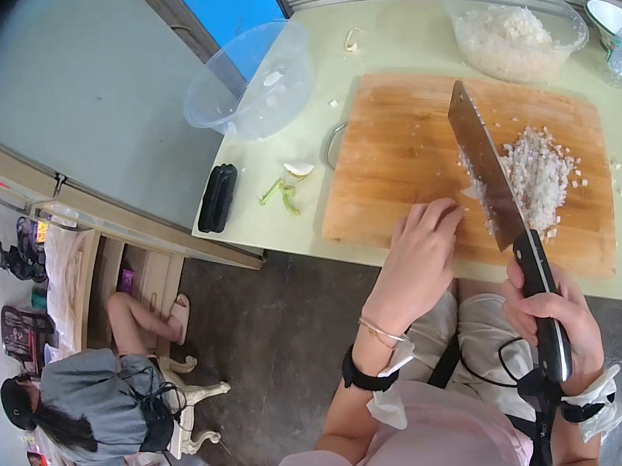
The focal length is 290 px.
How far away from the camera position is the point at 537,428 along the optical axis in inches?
11.47

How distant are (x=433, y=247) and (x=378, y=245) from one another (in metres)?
0.099

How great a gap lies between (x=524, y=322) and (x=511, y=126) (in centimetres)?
26.8

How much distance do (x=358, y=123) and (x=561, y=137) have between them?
28.6 centimetres

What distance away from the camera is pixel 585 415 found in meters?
0.145

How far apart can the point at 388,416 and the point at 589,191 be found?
36.5cm

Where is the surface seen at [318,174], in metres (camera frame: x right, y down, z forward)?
(0.008, -0.082, 0.413)

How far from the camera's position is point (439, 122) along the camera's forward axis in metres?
0.342

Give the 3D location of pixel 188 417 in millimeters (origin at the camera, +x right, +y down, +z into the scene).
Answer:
(-551, 707, 942)

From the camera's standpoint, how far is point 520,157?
28.3 cm

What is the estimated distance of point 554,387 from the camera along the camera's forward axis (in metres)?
0.177

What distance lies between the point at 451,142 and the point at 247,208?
0.306 m

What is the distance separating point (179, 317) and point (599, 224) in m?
1.627

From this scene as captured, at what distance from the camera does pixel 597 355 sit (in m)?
0.138

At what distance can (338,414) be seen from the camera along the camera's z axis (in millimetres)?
282

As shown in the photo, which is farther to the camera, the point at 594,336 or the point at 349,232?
the point at 349,232

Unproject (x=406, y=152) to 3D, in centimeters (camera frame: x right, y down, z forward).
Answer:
(11.7, -10.4, 35.1)

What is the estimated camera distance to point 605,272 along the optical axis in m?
0.211

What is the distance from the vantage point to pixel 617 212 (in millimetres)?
219
